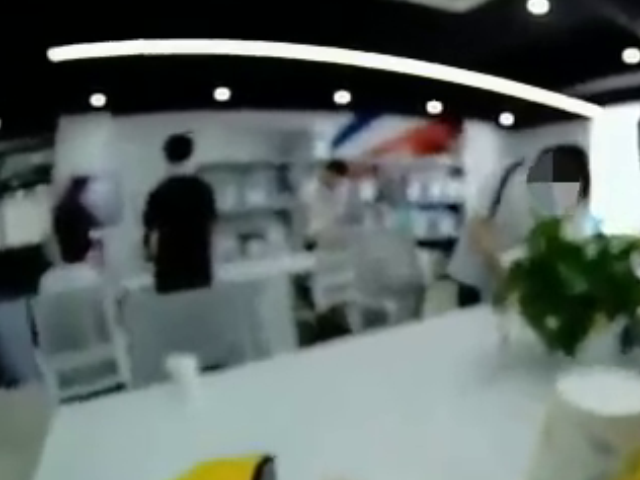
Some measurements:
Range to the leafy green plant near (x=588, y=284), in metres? 0.640 metres
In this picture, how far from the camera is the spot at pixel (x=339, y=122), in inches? 227.3 inches
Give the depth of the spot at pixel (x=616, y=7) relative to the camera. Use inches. 105.6 inches
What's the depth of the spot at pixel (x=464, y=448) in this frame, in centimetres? 55.4 centimetres
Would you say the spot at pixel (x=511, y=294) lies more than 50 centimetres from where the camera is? yes
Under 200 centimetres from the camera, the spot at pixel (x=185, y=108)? no
